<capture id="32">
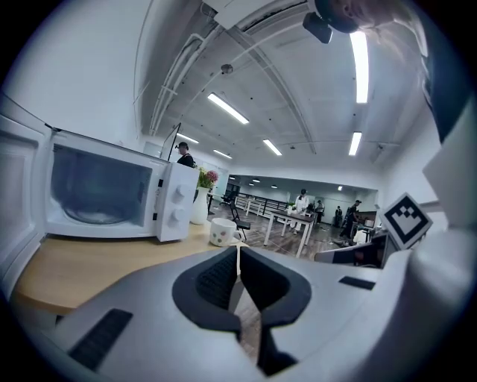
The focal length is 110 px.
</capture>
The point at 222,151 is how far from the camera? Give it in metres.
5.69 m.
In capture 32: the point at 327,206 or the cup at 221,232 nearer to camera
The cup at 221,232.
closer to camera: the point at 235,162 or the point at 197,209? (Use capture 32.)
The point at 197,209.
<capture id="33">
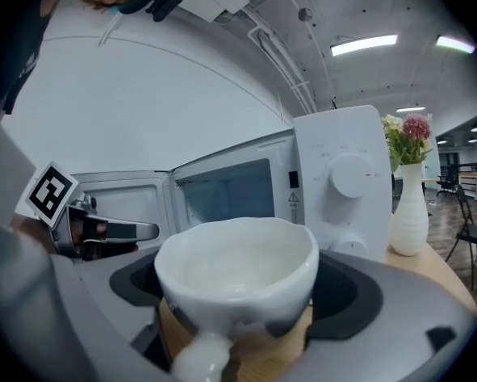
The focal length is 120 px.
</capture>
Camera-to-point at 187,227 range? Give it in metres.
0.36 m.
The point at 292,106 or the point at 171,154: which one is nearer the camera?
The point at 171,154.
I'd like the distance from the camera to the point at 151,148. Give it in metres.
0.64 m.
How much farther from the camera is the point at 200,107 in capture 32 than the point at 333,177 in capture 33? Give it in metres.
3.22 m.
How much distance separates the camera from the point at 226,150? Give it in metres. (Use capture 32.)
5.78 m.
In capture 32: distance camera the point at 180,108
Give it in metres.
3.45 m.
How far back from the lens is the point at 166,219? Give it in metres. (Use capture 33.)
0.31 m.
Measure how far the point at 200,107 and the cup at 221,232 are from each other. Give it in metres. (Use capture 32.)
4.43 m.
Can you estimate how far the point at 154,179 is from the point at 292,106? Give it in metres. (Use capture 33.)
3.60 m.
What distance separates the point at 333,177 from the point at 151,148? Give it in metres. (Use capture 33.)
0.87 m.
